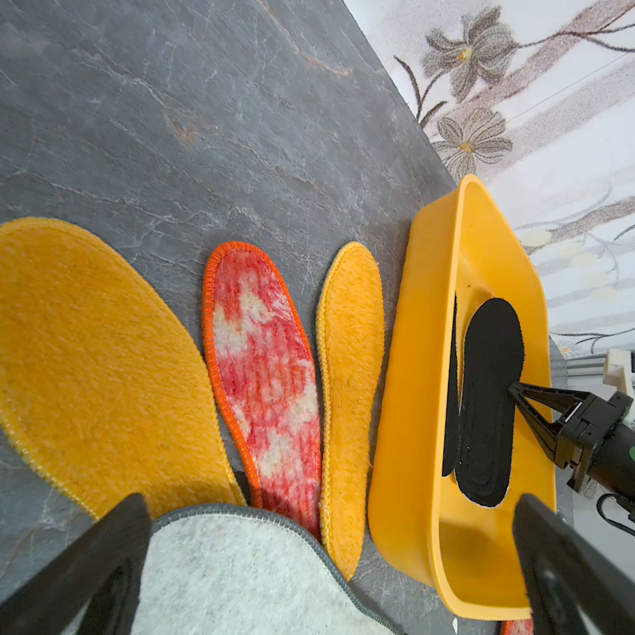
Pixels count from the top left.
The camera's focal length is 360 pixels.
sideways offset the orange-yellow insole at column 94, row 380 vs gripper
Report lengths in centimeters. 10.6 cm to the left, roughly.
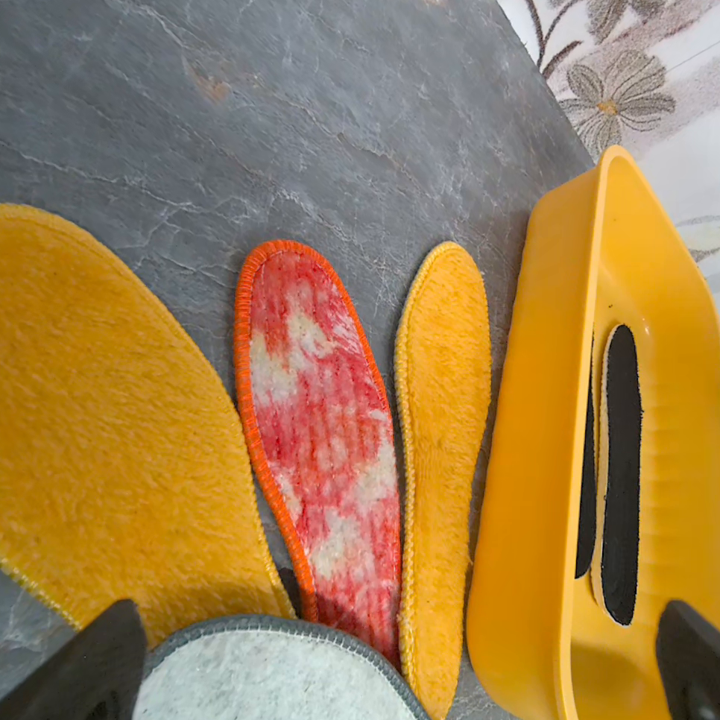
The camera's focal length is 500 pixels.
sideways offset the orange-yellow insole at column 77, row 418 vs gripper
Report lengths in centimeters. 10.2 cm to the left, roughly.
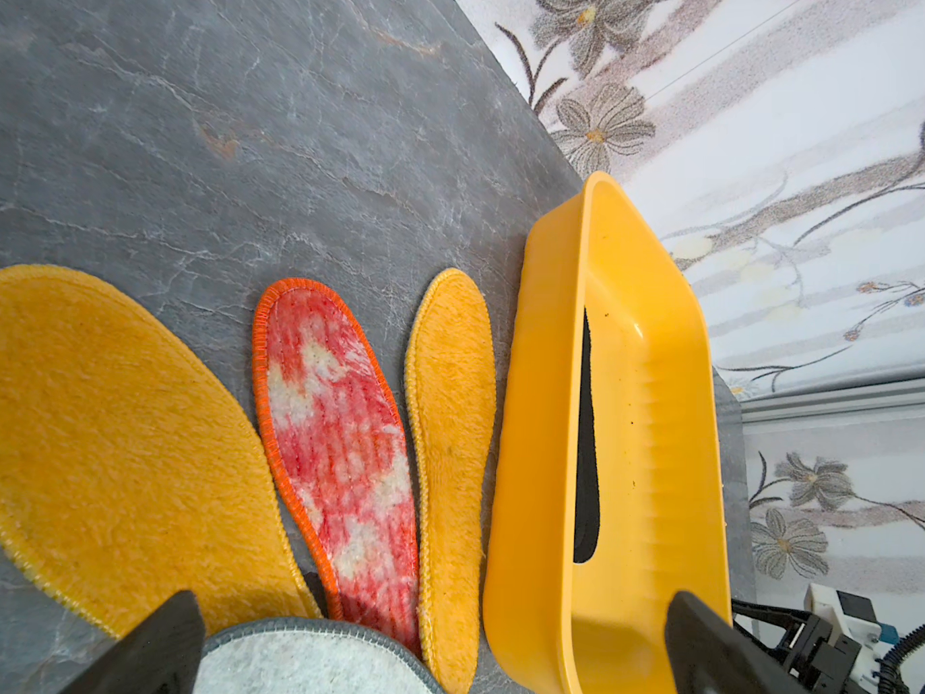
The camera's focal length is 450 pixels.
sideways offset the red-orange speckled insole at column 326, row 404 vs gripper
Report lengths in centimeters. 5.4 cm to the left, roughly.
